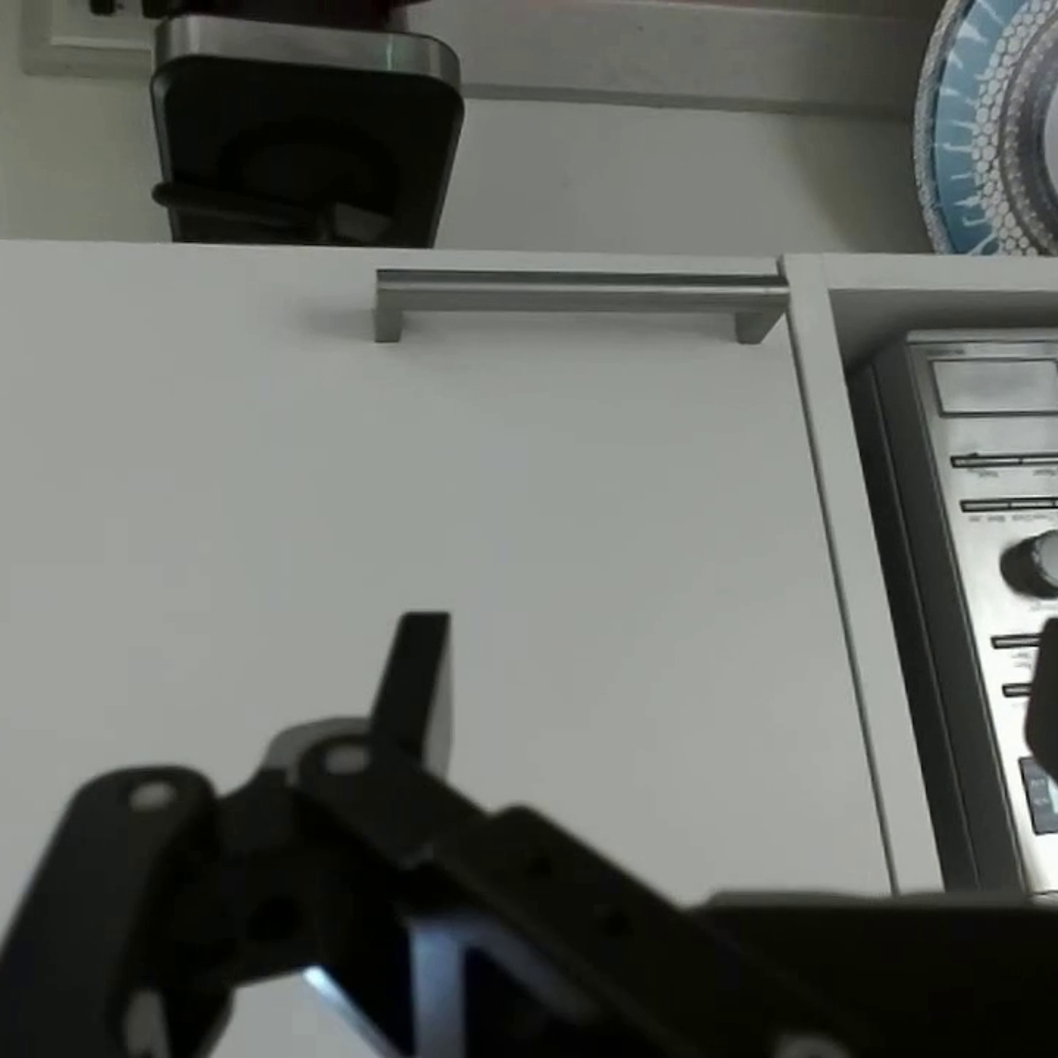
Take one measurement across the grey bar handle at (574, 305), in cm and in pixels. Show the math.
True span ≈ 18.4 cm
Endpoints: (376, 305), (786, 307)
Span in pixels = √((786 - 376)² + (307 - 305)²) = 410 px
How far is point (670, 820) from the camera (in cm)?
41.9
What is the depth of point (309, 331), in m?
0.46
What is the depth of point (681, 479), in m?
0.47
